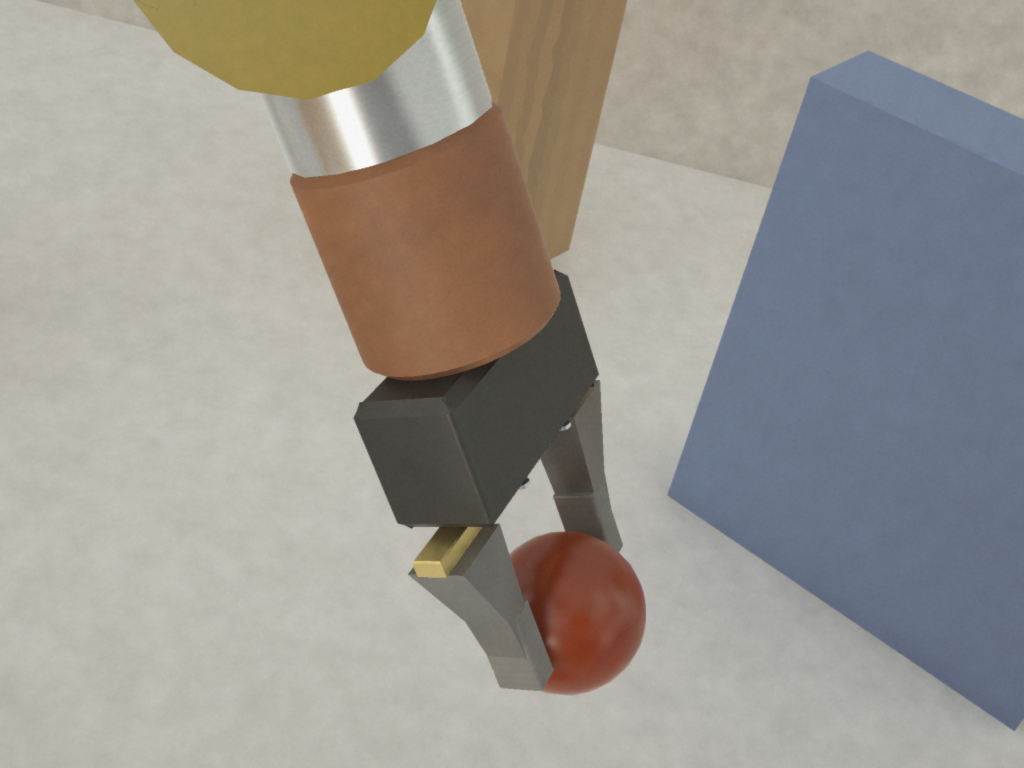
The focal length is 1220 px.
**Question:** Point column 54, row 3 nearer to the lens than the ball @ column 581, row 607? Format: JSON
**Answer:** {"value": false}

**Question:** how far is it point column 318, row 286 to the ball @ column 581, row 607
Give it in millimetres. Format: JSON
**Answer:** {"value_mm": 2470}

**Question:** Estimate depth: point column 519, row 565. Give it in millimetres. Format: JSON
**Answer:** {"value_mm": 415}

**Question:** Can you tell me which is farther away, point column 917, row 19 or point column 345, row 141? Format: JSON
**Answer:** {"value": "point column 917, row 19"}

